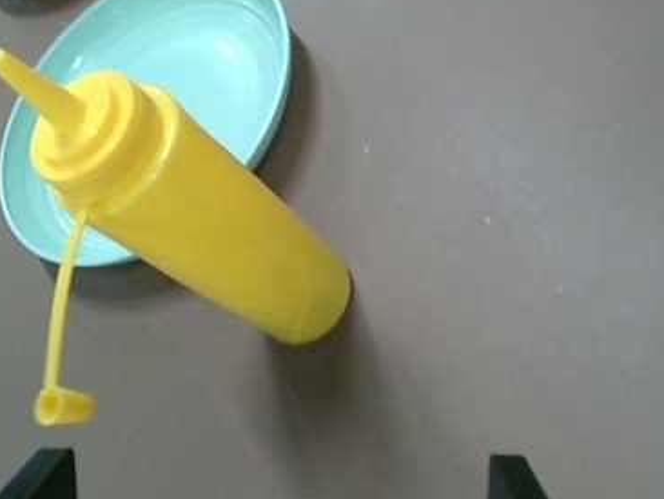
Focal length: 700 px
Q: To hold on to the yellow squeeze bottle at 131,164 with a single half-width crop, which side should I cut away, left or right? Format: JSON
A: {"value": "right"}
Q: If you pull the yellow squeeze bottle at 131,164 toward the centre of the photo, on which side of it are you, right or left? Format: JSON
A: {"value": "right"}
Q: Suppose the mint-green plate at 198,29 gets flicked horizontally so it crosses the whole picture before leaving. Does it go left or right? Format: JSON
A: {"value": "right"}
